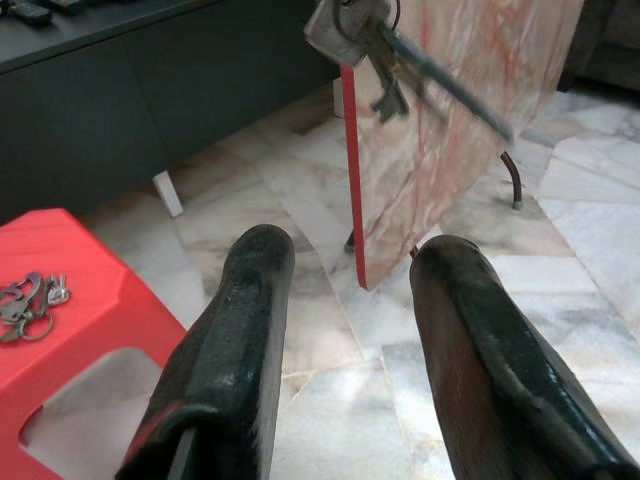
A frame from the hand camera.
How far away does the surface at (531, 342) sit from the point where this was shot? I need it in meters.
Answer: Roughly 0.062 meters.
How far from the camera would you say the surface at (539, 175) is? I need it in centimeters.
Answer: That's 120.0 centimeters.
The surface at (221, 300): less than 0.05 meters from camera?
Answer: no
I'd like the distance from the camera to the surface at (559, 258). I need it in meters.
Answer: Roughly 0.989 meters from the viewpoint.
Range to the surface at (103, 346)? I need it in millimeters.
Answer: Roughly 495 millimeters.
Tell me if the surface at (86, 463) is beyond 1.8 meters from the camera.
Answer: no
